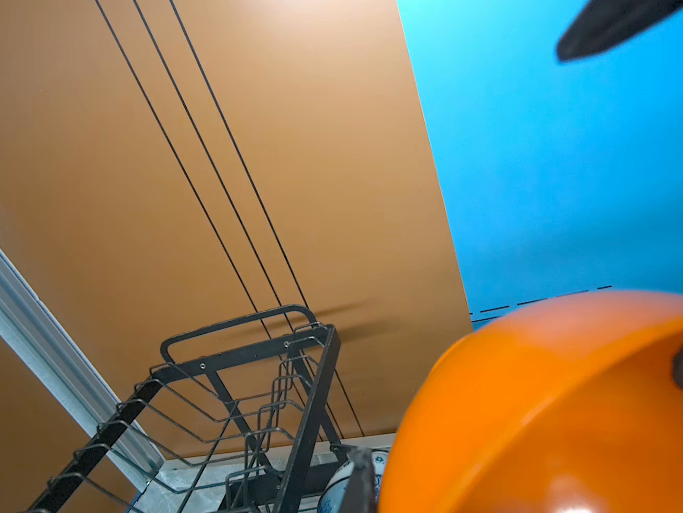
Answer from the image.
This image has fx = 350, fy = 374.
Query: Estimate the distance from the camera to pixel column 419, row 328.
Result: I'd estimate 445 mm.
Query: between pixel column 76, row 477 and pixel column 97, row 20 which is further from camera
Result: The more distant is pixel column 97, row 20.
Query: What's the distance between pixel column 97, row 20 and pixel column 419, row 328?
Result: 457 mm
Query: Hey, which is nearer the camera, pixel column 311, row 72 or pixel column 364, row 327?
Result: Pixel column 311, row 72, it seems.
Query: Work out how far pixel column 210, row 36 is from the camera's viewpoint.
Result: Looks like 367 mm.
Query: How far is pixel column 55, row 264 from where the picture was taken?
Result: 543 mm.
